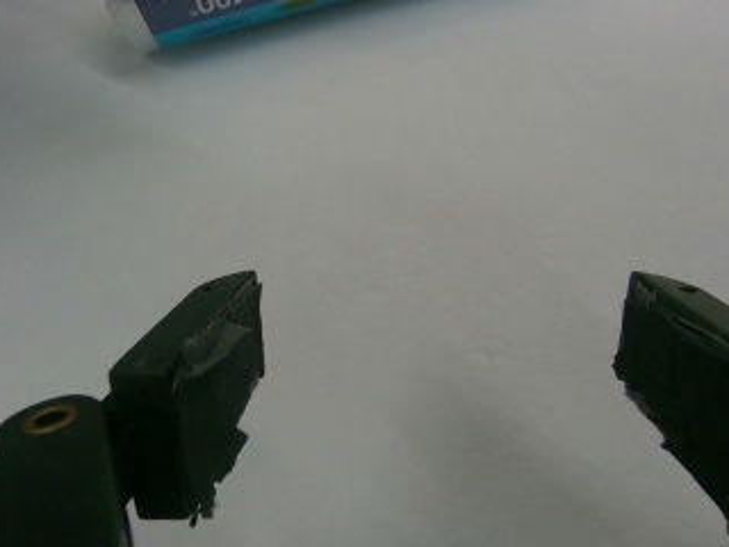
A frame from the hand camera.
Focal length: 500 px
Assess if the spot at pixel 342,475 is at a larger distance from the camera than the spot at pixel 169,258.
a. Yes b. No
b.
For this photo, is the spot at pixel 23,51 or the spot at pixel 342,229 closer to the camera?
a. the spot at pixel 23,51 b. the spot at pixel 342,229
b.
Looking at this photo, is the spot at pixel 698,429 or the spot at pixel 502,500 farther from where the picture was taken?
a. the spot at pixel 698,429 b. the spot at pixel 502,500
b.
